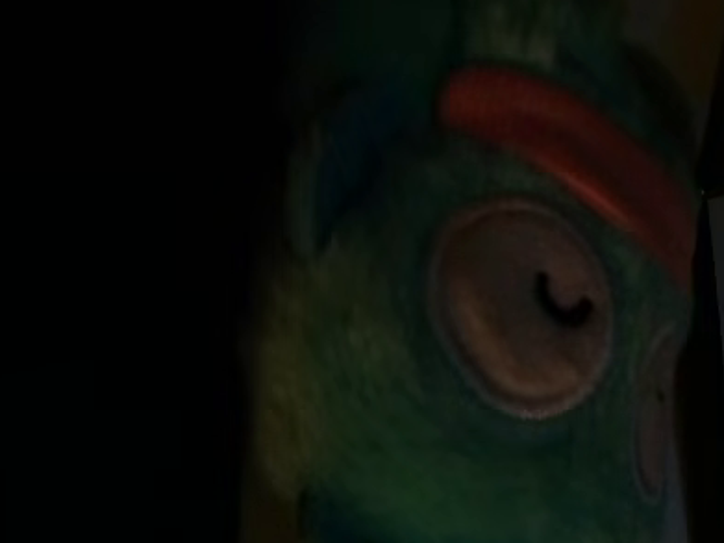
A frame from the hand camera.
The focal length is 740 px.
What's the camera depth reading for the spot at 465,43? 0.085 metres
What's the camera depth reading for the spot at 439,49? 0.084 metres
What's the camera depth reading for the spot at 474,78? 0.085 metres
What's the camera depth reading for the spot at 515,347? 0.077 metres
What's the camera depth reading for the spot at 406,195? 0.078 metres
What's the camera depth reading for the spot at 619,171? 0.088 metres
Determine the distance from the spot at 619,171 to the spot at 391,164. 0.030 metres
